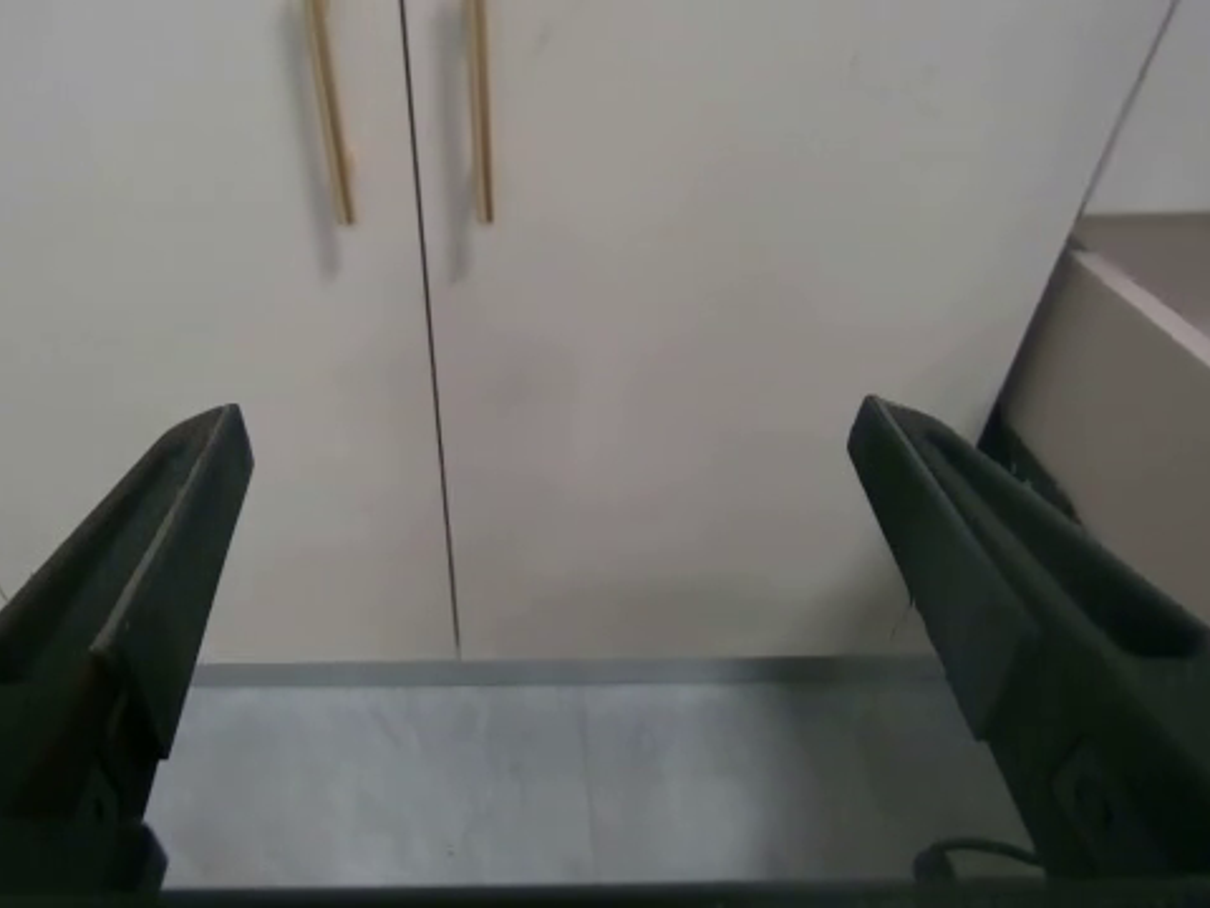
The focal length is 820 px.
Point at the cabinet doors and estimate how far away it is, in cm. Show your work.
Position in the image: (702, 379)
Edges: (437, 327), (1024, 327)
Apparent size = 1024 - 437 = 587 px
Actual size ≈ 38.5 cm
Distance from the camera = focal length × actual size / apparent size = 820 × 38.5 / 587 = 53.8 cm
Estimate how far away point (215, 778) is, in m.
0.77
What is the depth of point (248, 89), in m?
0.43
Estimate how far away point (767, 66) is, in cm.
42.8
